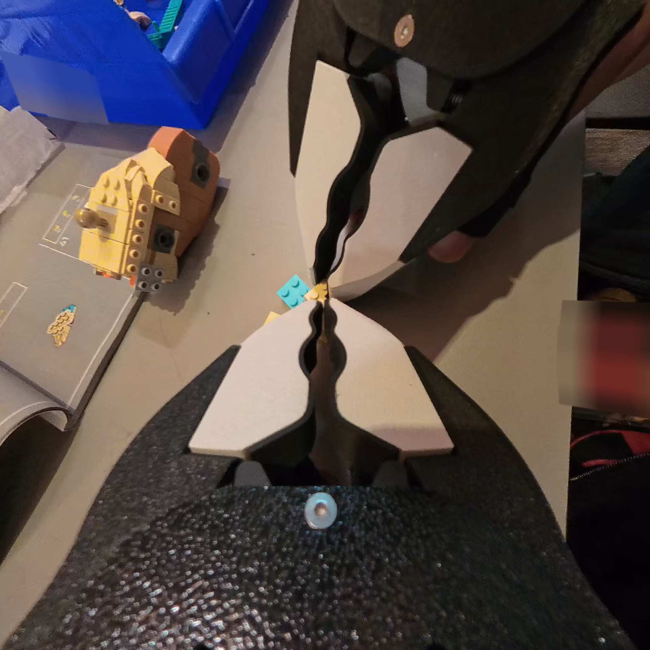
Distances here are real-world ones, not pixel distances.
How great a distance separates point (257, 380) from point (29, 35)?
0.947 ft

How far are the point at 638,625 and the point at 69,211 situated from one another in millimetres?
463

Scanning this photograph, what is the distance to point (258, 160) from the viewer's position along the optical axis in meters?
0.202

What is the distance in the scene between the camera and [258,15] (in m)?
0.234

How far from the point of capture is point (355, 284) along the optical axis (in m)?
0.128

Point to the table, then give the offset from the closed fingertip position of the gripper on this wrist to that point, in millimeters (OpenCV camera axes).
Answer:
(492, 369), offset (82, 32, -10)

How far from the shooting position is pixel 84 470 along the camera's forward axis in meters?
0.166

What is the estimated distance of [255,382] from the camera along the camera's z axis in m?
0.080

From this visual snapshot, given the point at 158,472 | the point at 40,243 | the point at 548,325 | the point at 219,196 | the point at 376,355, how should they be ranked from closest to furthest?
the point at 158,472, the point at 376,355, the point at 548,325, the point at 219,196, the point at 40,243

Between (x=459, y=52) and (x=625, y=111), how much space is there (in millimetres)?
343

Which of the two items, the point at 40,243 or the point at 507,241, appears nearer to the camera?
the point at 507,241

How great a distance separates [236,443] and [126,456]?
2.4cm

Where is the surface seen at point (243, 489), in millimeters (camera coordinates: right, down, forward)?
(-16, 32, 53)

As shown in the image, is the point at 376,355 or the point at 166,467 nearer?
the point at 166,467

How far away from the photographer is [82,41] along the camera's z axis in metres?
0.171

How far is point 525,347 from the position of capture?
0.132 meters

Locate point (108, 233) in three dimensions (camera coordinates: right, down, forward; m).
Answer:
(-0.116, -0.049, 0.145)

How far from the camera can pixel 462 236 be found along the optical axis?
10.4 centimetres
